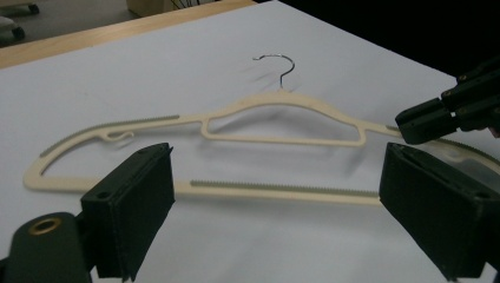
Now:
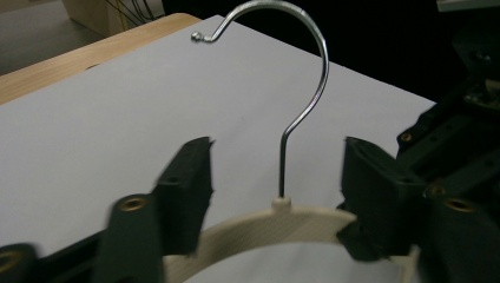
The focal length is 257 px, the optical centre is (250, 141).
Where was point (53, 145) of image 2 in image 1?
[146, 72]
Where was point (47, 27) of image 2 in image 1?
[109, 15]
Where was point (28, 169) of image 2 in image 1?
[130, 84]
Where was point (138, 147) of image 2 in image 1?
[212, 83]
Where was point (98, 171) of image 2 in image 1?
[181, 93]
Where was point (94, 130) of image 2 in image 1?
[177, 67]
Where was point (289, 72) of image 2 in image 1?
[339, 48]
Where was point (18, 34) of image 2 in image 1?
[84, 19]
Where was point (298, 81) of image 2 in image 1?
[347, 56]
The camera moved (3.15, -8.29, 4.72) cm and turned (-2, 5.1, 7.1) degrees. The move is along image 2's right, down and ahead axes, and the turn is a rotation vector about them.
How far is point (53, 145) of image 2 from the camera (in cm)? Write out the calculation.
In image 1: (146, 72)
Lens distortion: small
Corrected for the turn = (146, 72) rotated by (2, -5.1, -7.1) degrees = (108, 75)
Shift in y = 75 - 145 = -70 px
Pixels from centre = 75 - 141 = -66 px
Depth = (focal length * move down - pixels from centre * move ahead) / shift = (257 * (-8.29) - (-66) * 4.72) / (-70) = (-2130.53 - (-311.52)) / (-70) = -1819.01 / (-70) = 26.0 cm
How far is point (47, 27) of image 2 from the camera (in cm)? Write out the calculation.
In image 1: (109, 15)
Lens distortion: small
Corrected for the turn = (109, 15) rotated by (2, -5.1, -7.1) degrees = (58, 17)
Shift in x = 58 - 47 = 11 px
Pixels from centre = 58 - 250 = -192 px
Depth = (focal length * move right - pixels from centre * move ahead) / shift = (257 * 3.15 - (-192) * 4.72) / 11 = (809.55 - (-906.24)) / 11 = 1715.79 / 11 = 156.0 cm
